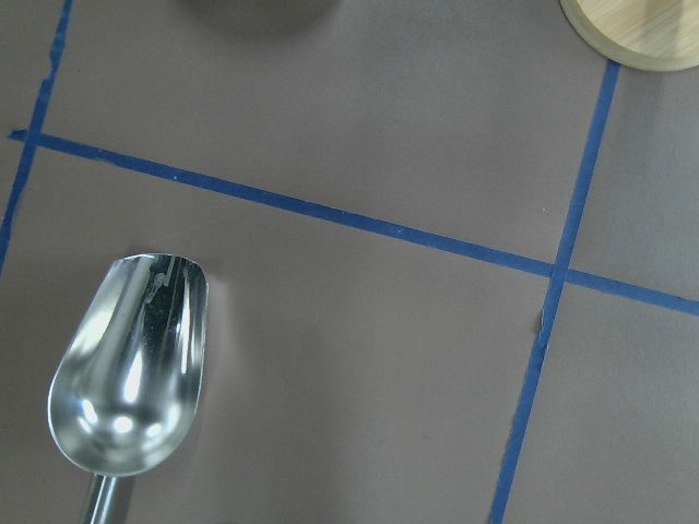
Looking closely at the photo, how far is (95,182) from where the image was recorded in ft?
1.235

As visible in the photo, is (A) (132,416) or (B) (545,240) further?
(B) (545,240)

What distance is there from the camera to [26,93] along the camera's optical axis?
37.9cm

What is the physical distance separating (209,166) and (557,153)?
255mm

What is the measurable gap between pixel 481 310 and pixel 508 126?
136 mm

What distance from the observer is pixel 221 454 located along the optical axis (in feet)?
1.214

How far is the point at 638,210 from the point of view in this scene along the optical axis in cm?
36.3

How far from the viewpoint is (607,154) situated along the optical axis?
0.365 metres

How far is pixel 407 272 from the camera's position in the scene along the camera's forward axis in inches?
14.47

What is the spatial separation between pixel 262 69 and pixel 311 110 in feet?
0.158

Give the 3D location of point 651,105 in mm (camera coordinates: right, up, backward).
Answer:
(218, 112, -364)

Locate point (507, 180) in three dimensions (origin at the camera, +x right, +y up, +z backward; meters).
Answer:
(0.113, 0.058, -0.366)

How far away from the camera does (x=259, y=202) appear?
372mm

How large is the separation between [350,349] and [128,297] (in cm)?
16.0

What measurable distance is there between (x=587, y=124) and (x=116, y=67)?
0.350m

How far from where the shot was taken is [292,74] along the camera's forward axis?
1.223ft

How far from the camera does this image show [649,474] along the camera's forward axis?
1.179 ft

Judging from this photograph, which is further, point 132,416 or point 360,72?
point 360,72

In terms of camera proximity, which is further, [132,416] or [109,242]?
[109,242]

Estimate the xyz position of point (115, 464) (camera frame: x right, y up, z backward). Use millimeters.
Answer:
(-153, -133, -328)

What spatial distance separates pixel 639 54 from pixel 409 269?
0.734ft
